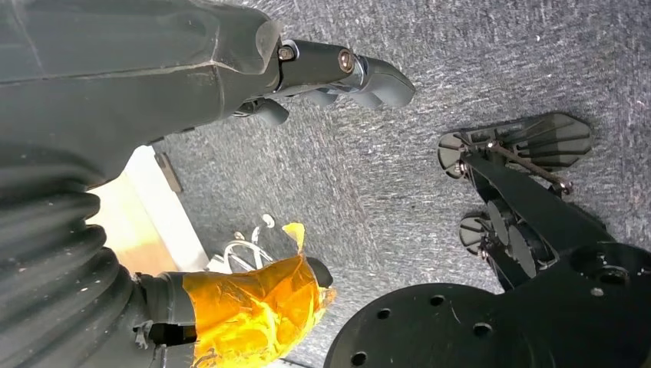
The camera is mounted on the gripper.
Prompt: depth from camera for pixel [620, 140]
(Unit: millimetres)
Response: 393

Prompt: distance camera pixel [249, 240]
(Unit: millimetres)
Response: 905

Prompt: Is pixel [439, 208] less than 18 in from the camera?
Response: no

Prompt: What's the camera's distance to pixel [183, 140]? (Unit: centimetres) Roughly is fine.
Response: 85

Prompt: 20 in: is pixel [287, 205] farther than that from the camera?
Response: yes

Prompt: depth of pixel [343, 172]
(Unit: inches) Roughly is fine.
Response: 25

